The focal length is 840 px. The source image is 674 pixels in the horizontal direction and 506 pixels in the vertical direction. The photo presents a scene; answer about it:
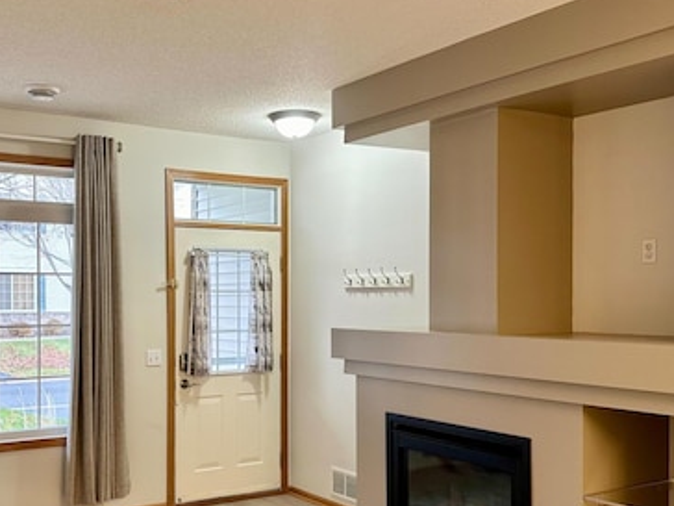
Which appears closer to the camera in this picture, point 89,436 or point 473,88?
point 473,88

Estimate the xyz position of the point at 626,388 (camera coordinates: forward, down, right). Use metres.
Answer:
(3.07, 0.49, 1.03)

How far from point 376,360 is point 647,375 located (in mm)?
1489

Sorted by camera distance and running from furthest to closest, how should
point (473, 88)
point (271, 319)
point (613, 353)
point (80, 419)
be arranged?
1. point (271, 319)
2. point (80, 419)
3. point (473, 88)
4. point (613, 353)

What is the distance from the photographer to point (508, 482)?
11.8 feet

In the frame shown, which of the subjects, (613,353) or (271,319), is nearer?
(613,353)

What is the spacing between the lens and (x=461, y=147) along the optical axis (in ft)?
13.2

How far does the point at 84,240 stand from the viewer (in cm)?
501

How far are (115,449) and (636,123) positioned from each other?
3.46 m

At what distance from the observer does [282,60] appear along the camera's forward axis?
401 cm

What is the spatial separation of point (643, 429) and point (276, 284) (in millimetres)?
3033

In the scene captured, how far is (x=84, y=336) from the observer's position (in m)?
4.94

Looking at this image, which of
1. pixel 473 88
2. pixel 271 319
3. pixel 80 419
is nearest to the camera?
pixel 473 88

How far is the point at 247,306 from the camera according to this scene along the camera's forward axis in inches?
231

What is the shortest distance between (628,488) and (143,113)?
11.2ft

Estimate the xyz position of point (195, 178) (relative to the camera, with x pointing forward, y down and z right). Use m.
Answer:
(5.68, -0.50, -0.97)

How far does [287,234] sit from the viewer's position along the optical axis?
6.08 meters

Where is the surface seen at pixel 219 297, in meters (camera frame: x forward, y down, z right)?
(5.76, 0.31, -0.82)

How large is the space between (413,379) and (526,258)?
2.52 feet

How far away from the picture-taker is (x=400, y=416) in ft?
13.6

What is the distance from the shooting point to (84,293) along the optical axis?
496 cm

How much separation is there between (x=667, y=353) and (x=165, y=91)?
9.48 feet

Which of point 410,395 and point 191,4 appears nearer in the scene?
point 191,4
